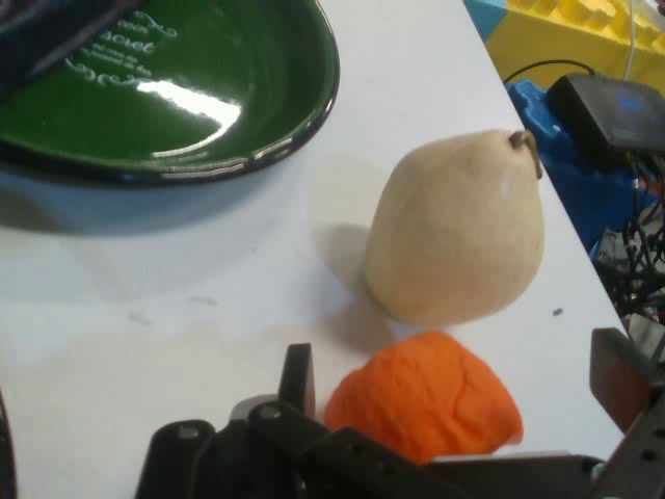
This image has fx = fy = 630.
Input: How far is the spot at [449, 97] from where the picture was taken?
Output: 41.3 cm
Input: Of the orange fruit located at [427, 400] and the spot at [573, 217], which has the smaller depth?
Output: the orange fruit located at [427, 400]
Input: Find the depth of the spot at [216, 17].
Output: 34.8 cm
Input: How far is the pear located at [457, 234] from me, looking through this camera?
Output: 23.2 cm
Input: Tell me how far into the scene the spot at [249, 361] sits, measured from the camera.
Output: 24.2 cm
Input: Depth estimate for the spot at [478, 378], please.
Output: 21.4 cm
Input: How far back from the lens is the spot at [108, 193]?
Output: 25.7 cm
